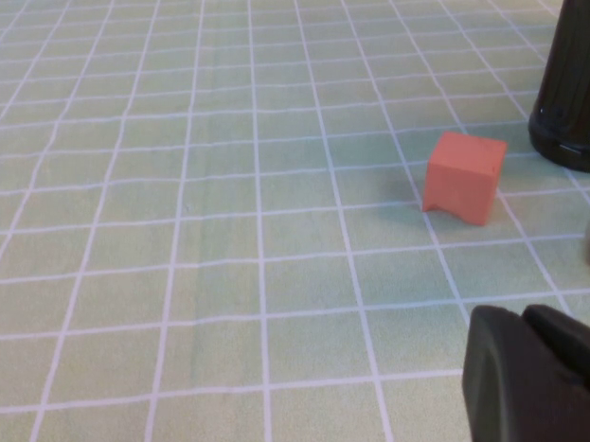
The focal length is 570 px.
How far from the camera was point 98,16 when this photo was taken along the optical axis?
0.583 m

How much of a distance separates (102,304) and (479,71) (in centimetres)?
33.8

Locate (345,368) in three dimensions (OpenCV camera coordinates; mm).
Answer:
(22, 66, 254)

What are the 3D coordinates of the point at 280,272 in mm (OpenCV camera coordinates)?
(-8, 27, 301)

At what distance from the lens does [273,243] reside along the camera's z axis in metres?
0.317

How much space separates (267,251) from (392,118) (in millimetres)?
158

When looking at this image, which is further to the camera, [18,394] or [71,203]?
[71,203]

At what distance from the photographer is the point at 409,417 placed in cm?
23.5

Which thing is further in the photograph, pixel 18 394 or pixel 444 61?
pixel 444 61

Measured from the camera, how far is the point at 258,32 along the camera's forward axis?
538 millimetres

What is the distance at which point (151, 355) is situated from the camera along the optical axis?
0.265 metres

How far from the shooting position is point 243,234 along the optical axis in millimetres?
324

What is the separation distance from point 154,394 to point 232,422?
0.038m

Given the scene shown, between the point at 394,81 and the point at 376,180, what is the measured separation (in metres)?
0.131

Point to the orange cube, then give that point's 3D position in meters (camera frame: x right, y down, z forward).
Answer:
[464,177], at (0.090, -0.023, 0.306)

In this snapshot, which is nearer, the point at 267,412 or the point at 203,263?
the point at 267,412

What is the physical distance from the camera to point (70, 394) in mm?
251

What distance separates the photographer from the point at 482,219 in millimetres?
317
